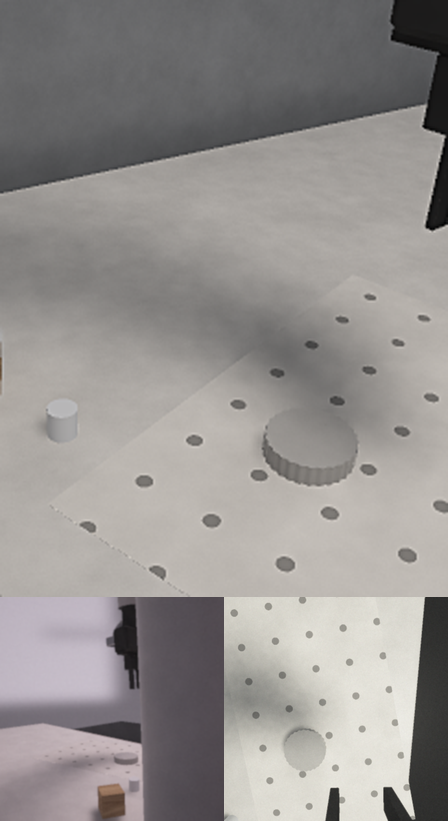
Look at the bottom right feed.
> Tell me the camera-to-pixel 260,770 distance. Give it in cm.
29.8
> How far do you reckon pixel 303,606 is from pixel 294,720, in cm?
16.6
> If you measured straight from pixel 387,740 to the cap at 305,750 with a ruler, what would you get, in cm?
12.1
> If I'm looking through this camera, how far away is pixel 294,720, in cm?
29.4
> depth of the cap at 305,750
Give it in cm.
28.1
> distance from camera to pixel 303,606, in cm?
28.7
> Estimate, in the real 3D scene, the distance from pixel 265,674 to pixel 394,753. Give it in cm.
22.4
